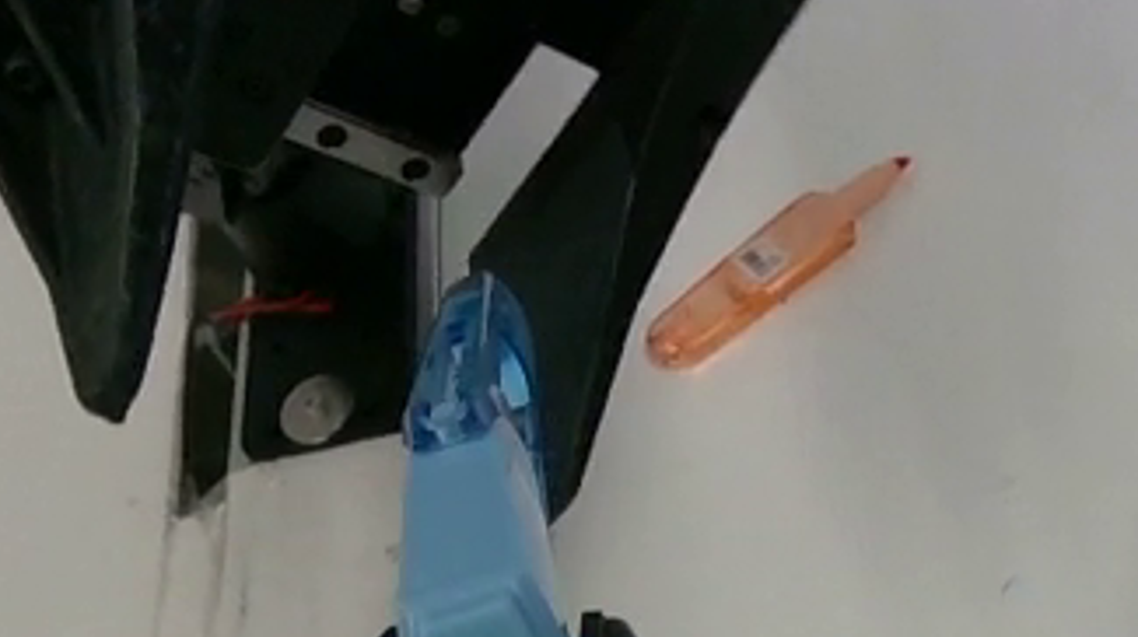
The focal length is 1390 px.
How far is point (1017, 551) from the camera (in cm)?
42.1
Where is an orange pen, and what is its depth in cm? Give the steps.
Position in the image: (814, 229)
Endpoints: (653, 360), (905, 159)
Size in the image = √((905 − 653)² + (360 − 159)²) = 322 px
Real size ≈ 11.7 cm
Distance from the camera = focal length × real size ÷ size in the image = 1390 × 11.7 ÷ 322 = 50.5 cm
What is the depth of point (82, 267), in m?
0.22
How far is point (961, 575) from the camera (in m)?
0.42
